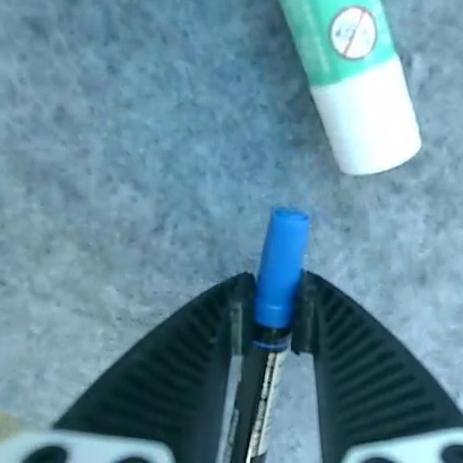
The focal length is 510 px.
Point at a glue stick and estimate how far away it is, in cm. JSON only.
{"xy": [342, 43], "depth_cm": 10.1}
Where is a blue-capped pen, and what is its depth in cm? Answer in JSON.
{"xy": [280, 254], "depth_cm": 11.8}
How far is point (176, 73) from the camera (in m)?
0.12
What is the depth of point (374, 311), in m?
0.15
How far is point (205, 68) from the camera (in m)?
0.12
